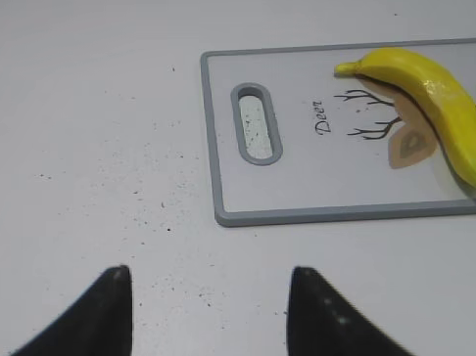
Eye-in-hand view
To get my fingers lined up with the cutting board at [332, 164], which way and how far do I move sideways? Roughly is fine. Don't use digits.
right four inches
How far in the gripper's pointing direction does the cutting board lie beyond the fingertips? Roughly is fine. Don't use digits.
twelve inches
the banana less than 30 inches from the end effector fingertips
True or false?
true
